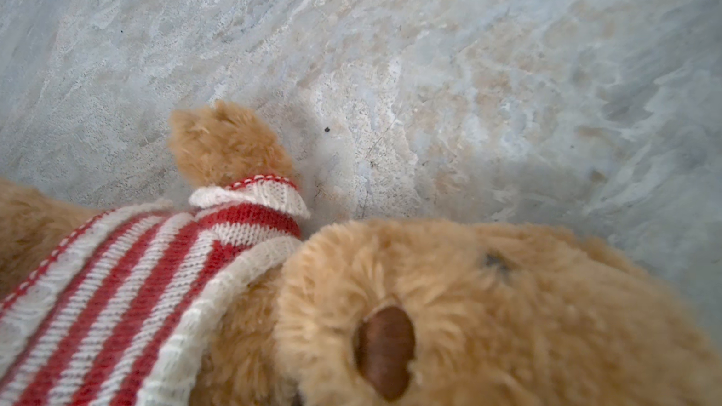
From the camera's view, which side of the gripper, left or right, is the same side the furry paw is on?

Left

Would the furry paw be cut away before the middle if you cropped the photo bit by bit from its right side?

No

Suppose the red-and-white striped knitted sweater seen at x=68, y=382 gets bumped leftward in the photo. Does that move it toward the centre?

No

